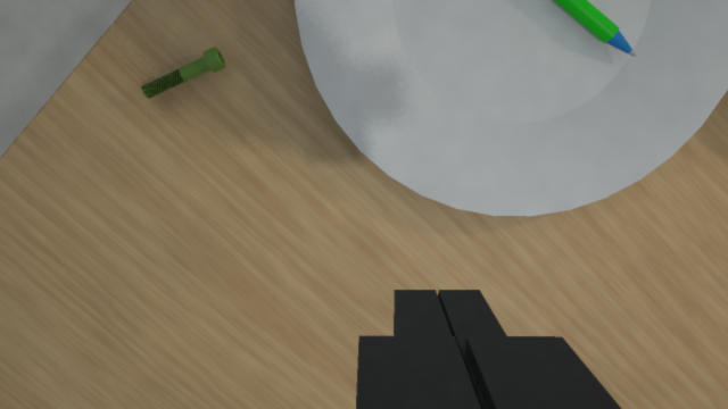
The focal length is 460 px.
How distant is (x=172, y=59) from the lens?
26.5cm

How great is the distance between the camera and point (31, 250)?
0.28 metres

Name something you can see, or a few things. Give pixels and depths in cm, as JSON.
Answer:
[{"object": "pen", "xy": [596, 23], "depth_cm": 24.8}, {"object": "bolt", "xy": [185, 73], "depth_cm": 25.7}]

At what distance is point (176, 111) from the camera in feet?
0.89

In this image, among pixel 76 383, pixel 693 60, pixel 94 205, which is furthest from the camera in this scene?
pixel 76 383

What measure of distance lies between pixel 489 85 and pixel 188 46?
174 millimetres

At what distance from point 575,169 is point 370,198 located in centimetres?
12.0

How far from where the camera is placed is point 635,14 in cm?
25.7

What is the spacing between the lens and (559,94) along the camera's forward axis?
26.5 cm

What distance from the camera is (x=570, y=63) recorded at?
0.858 ft

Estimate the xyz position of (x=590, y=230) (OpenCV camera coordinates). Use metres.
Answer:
(0.140, 0.016, 0.283)

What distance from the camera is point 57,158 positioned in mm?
275

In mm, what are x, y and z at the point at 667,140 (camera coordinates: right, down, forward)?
(171, -36, 260)

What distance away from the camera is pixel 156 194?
0.28 meters

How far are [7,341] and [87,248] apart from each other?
0.09 meters

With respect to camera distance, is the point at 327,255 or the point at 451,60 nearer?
the point at 451,60

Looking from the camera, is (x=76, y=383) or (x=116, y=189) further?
(x=76, y=383)

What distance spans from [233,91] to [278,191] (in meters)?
0.06
